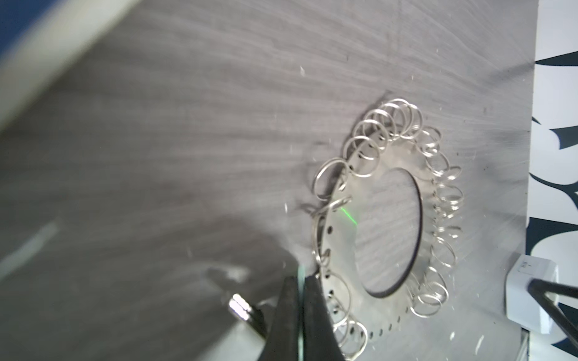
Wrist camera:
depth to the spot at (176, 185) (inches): 3.0
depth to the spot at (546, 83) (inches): 16.8
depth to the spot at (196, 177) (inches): 3.1
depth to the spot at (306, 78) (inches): 4.0
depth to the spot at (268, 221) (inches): 3.8
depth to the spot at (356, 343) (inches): 5.4
